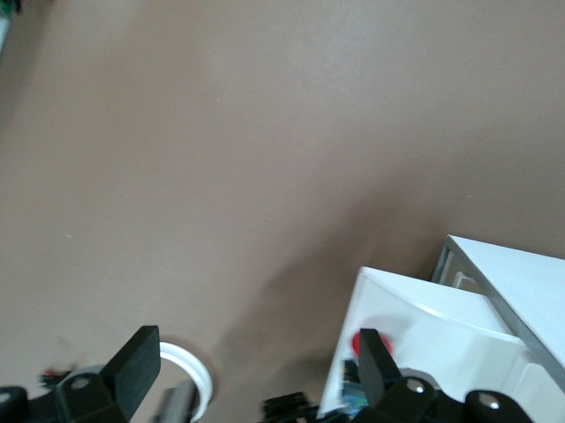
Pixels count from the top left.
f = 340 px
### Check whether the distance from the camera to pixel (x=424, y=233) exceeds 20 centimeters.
Yes

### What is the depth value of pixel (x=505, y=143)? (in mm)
387 millimeters

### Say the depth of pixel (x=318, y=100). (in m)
0.408 meters

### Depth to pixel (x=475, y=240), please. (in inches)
16.7 inches

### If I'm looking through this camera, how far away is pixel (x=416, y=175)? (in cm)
41.4 centimeters

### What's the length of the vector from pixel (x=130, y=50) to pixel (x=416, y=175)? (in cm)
39.0 centimeters

